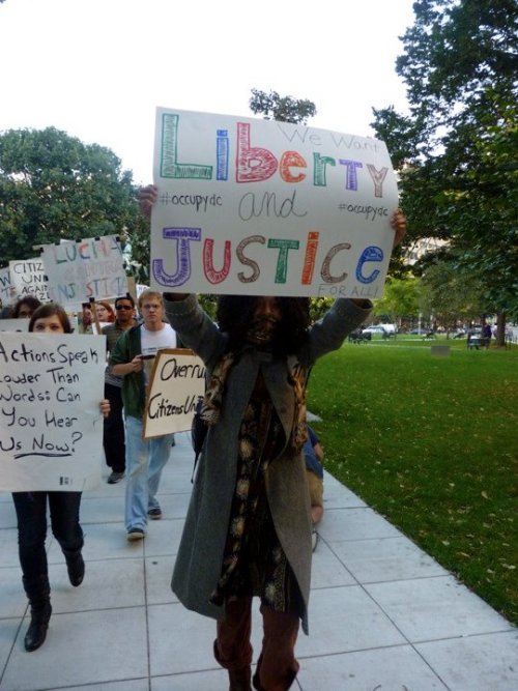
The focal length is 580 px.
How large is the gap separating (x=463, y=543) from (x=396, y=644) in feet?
5.56

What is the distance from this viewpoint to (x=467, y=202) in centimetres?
636

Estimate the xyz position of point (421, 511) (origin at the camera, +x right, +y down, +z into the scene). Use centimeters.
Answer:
(148, 151, 524)

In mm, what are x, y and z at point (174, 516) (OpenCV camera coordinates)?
(-712, 1442, 4852)

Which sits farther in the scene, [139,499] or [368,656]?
[139,499]

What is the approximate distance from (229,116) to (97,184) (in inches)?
1088

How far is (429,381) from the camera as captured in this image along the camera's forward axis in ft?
50.6

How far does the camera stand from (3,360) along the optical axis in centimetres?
305

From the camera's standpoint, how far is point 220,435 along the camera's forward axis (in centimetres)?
214

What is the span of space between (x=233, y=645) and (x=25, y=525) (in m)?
1.35

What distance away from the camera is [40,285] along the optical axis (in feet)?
26.2

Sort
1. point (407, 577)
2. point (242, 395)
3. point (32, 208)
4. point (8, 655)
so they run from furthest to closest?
1. point (32, 208)
2. point (407, 577)
3. point (8, 655)
4. point (242, 395)

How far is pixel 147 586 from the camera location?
3.60 m

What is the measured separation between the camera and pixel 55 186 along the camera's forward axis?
2722 centimetres

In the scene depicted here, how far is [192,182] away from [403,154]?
51.1ft

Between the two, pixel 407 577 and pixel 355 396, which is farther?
pixel 355 396

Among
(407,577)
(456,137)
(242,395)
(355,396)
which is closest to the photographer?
(242,395)

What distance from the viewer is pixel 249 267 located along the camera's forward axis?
2.14 metres

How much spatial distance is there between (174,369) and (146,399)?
31 cm

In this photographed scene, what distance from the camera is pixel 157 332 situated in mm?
4574

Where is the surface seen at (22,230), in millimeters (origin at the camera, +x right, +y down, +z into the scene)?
(-10641, -5169, 25859)

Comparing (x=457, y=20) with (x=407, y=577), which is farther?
(x=457, y=20)

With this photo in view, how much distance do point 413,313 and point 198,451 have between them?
72.0m
